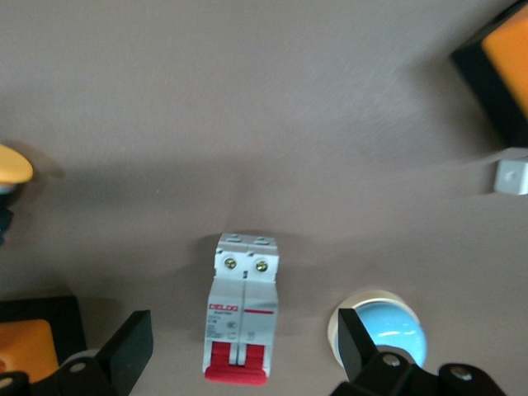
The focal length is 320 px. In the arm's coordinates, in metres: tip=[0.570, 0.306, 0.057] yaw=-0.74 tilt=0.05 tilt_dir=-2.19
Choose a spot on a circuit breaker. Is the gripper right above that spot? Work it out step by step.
Circuit breaker: pixel (242, 318)
Where the gripper would land: (244, 315)
Gap right in the picture: about -0.001 m
Gap up in the picture: about -0.001 m
Picture right, in the arm's axes = (cos(yaw), sin(yaw)) = (cos(-0.74), sin(-0.74)) = (0.738, -0.674)
Picture up, in the arm's axes = (-sin(yaw), cos(yaw)) = (0.674, 0.738)
Move = gap right * picture right + gap up * picture up = -0.001 * (0.738, -0.674) + (-0.001) * (0.674, 0.738) = (-0.001, 0.000) m
Goal = tip + move = (0.570, 0.306) + (-0.001, 0.000) = (0.569, 0.306) m
Distance to move = sqrt((-0.001)^2 + 0.000^2) = 0.001 m
Lined up (within 0.02 m)? 0.001 < 0.02, so yes
